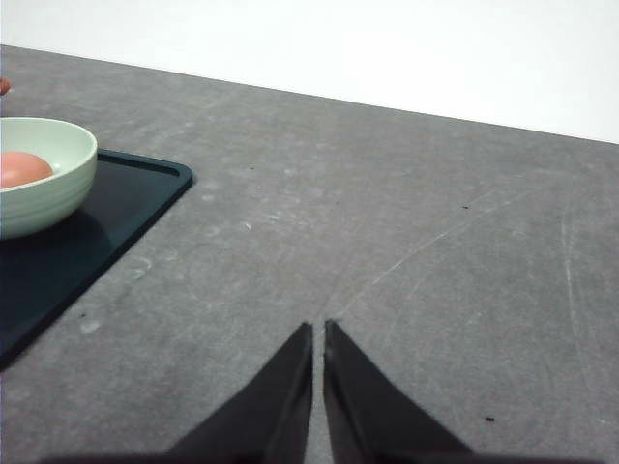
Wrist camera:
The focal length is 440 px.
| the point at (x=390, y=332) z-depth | 11.4 in |
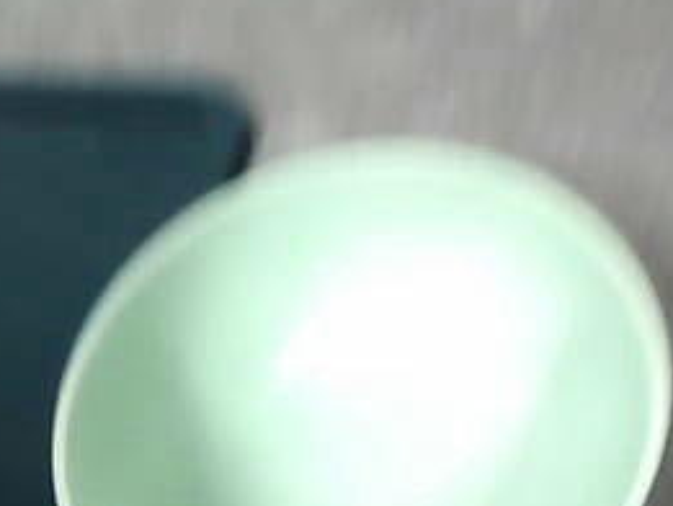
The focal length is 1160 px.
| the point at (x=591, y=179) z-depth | 13.3 in |
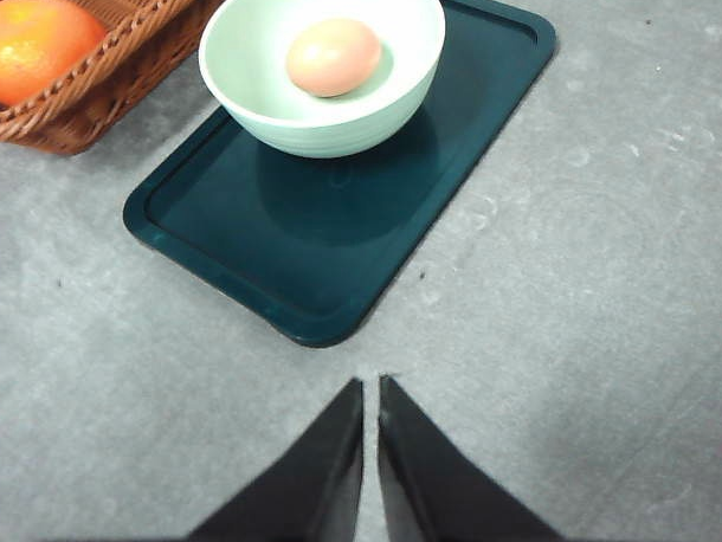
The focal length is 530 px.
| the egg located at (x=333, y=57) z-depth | 11.9 in |
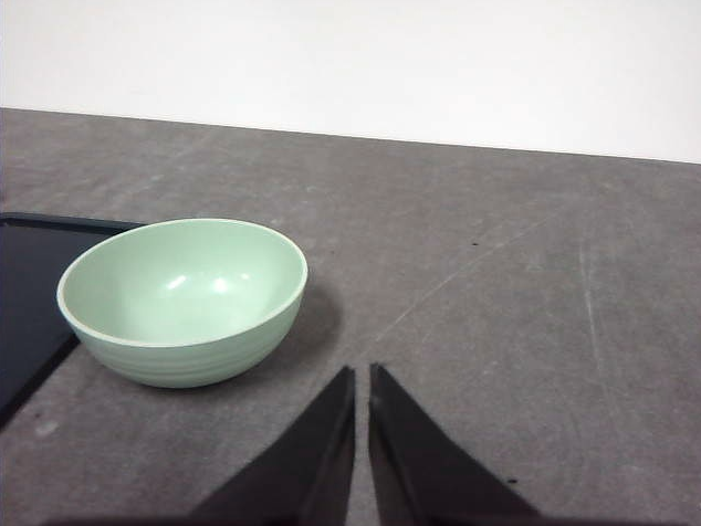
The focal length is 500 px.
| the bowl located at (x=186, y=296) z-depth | 14.1 in |
